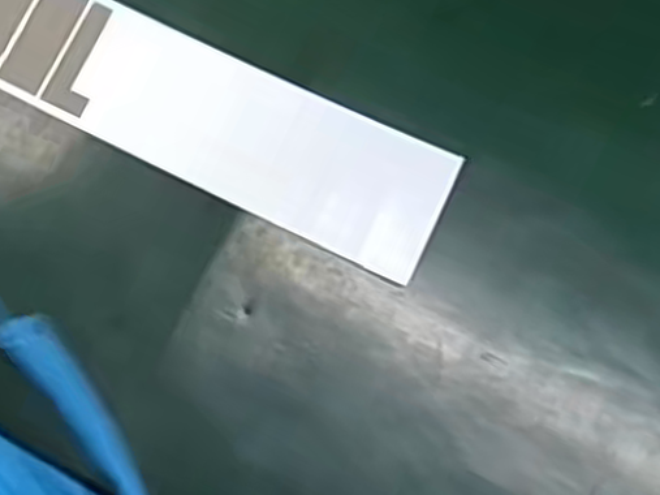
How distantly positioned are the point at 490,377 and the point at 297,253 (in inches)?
3.54

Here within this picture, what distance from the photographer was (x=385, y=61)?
0.415 metres

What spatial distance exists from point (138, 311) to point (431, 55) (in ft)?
0.543

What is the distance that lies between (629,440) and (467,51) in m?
0.167

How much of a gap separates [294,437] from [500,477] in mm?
80

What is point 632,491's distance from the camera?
400 millimetres

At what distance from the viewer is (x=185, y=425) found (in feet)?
1.271

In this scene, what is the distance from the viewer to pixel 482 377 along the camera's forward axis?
399mm

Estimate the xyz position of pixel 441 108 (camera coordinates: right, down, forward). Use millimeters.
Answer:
(47, -59, 411)

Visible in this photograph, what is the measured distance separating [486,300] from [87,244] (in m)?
0.165

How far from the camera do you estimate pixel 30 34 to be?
1.300 feet

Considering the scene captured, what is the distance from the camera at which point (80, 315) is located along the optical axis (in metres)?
0.388

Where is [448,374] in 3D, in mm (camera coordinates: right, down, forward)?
(46, 49, 398)

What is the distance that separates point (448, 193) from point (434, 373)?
0.072 metres

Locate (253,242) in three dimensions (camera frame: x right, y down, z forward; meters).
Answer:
(-0.032, -0.002, 0.397)

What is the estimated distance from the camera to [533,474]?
39.4 centimetres

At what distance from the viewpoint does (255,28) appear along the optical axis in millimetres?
417

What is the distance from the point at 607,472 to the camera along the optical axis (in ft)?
1.310
